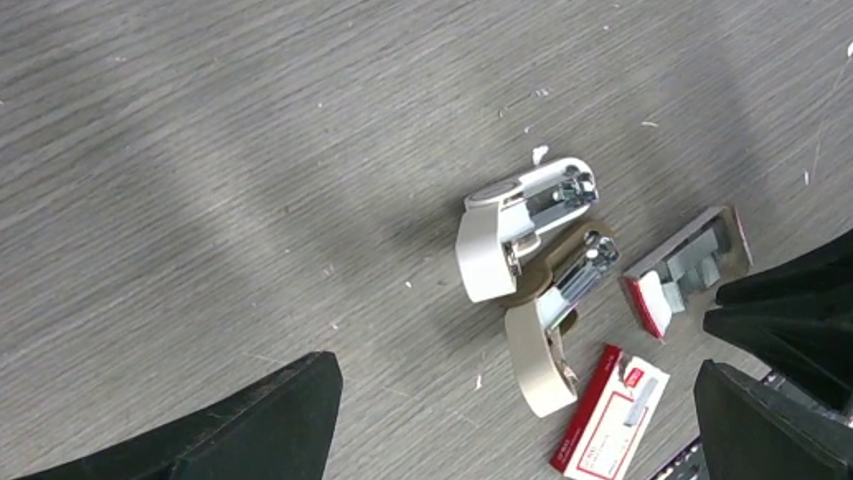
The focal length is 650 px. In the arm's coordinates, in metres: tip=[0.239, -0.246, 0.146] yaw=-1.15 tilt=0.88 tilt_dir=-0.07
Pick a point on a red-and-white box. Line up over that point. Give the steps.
Red-and-white box: pixel (626, 390)
Spot straight below the gripper: (358, 295)
Gap right in the picture ≈ 0.128 m
Gap up in the picture ≈ -0.054 m
Picture right, in the arm's axes = (cos(yaw), sin(yaw)) = (cos(-1.15), sin(-1.15)) = (0.408, -0.913)
Picture up, in the arm's axes = (-sin(yaw), cos(yaw)) = (0.913, 0.408)
Move = gap right * picture right + gap up * picture up = 0.128 * (0.408, -0.913) + (-0.054) * (0.913, 0.408) = (0.003, -0.139) m
New position = tip + move = (0.239, -0.246) + (0.003, -0.139) = (0.242, -0.385) m
Length of the move = sqrt(0.003^2 + (-0.139)^2) = 0.139 m
Lined up before the move (within 0.02 m)? 0.139 >= 0.02, so no
